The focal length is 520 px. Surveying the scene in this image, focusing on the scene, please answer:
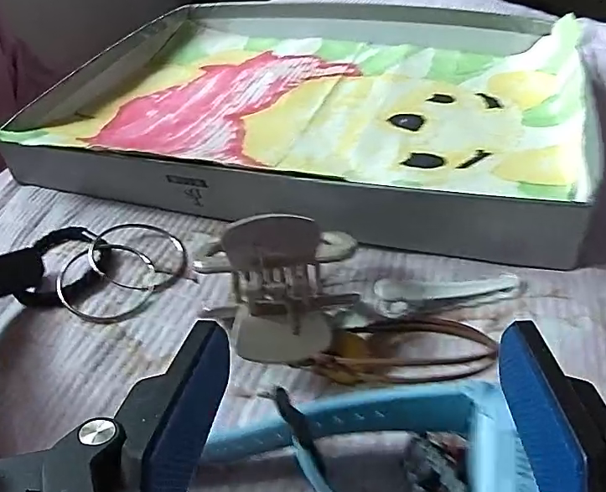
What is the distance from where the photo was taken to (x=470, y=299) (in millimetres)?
194

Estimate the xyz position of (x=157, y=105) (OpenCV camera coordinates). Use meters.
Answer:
(-0.110, -0.102, 0.361)

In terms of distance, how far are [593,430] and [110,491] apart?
0.253 ft

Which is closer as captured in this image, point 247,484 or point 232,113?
point 247,484

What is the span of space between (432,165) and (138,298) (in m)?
0.16

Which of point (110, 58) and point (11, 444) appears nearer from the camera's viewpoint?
point (11, 444)

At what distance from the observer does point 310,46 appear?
411 millimetres

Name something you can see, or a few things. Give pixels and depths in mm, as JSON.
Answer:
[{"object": "blue watch", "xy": [439, 471], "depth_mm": 127}]

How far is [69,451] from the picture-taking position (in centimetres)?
7.2

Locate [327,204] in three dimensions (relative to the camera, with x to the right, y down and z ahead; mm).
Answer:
(10, -17, 219)

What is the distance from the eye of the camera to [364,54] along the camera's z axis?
1.278 ft

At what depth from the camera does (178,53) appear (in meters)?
0.43

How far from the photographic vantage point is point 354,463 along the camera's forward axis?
0.14 metres

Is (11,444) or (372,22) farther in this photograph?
(372,22)

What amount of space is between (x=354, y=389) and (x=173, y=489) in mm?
97

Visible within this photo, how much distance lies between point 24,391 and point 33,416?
14 millimetres

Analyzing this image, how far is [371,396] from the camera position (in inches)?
5.28

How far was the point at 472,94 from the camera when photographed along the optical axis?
32.5 centimetres
